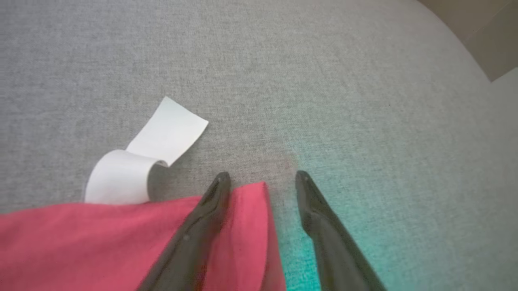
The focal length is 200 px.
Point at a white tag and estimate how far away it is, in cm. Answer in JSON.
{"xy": [173, 128], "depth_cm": 10.2}
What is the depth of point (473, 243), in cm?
11.7
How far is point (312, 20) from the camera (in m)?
0.162
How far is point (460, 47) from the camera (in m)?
0.219
